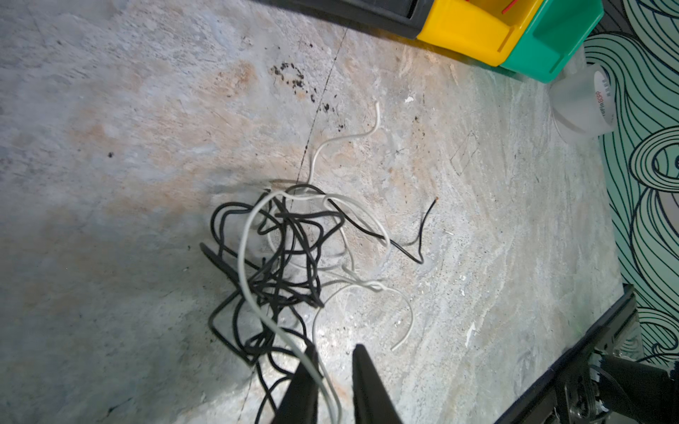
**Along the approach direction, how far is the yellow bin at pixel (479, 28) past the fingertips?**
Still 18.0 centimetres.

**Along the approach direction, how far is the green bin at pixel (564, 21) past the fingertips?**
Still 27.0 centimetres.

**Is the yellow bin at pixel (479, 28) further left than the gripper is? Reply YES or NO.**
NO

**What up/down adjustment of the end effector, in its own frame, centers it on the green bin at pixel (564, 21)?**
The gripper should go 15.3 centimetres up.

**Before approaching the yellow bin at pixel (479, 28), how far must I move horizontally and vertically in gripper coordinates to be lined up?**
It's 12.3 centimetres right and 13.0 centimetres up.

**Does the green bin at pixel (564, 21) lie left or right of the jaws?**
It's right for the green bin at pixel (564, 21).

